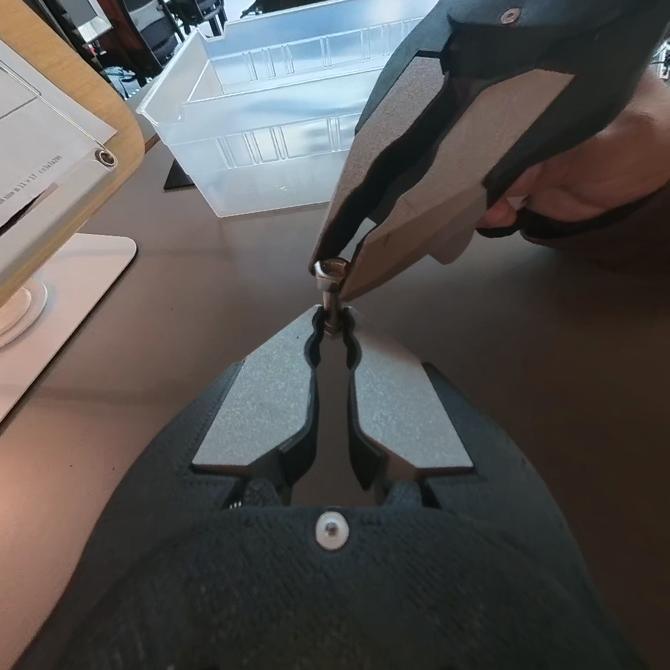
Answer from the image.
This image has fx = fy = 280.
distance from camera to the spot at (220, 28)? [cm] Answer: 317.5
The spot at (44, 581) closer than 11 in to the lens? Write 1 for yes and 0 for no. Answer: 1
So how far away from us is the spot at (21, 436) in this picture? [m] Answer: 0.196
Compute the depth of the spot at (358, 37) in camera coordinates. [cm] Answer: 32.3
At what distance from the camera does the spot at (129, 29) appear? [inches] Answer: 67.9
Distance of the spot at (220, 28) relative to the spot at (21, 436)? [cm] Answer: 474.7
